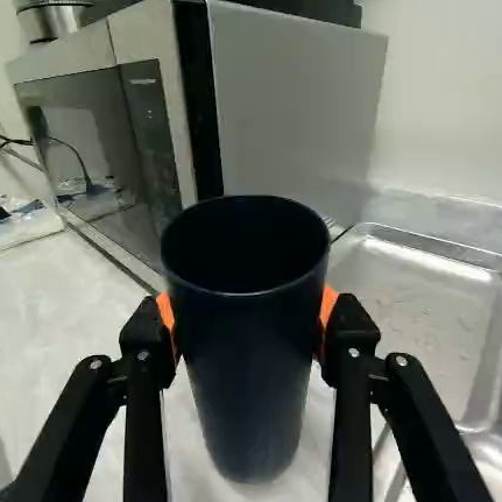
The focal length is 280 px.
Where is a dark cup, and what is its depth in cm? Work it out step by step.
Location: (244, 256)
Edges: (245, 196), (245, 481)
Span in the image = 481 - 196 = 285 px
Physical span ~ 17.5 cm
Distance = focal length * physical span / span in the image = 280 * 17.5 / 285 = 17.2 cm
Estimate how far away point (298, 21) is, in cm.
25.0
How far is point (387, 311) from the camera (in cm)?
36.1
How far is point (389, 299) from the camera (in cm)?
37.9
